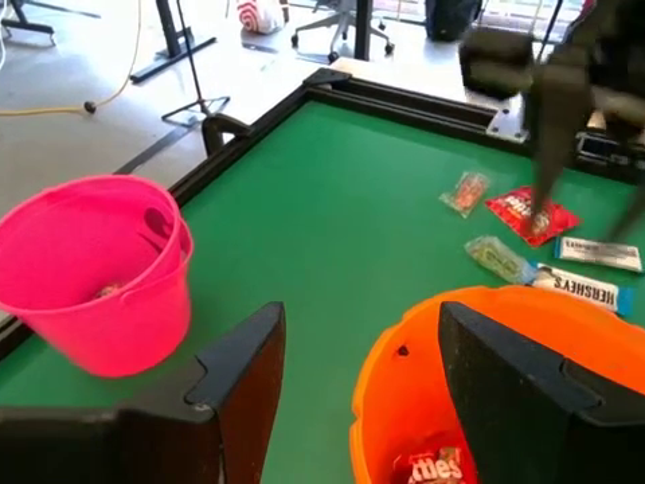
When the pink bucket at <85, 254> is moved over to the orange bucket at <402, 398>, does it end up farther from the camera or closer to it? closer
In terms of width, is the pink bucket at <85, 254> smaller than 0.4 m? yes
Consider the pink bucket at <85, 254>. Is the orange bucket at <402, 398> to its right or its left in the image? right
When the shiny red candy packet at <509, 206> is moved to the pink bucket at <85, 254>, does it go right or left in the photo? left
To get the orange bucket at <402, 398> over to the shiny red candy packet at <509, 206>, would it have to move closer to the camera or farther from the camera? farther
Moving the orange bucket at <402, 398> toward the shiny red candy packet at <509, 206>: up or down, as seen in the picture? up
